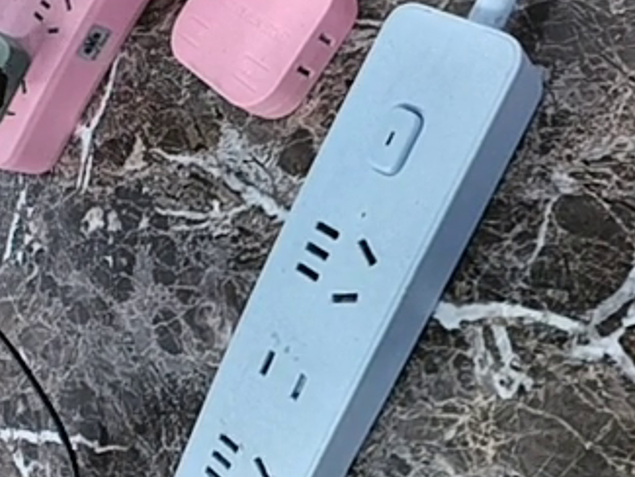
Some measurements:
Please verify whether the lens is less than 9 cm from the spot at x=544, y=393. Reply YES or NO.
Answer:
NO
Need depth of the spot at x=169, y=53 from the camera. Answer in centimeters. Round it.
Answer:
27 cm
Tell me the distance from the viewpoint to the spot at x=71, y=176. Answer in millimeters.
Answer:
299 mm
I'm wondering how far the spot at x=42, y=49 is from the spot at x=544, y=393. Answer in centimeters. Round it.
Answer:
25 cm
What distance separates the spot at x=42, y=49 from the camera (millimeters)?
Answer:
274 mm
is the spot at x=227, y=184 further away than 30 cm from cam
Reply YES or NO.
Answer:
NO
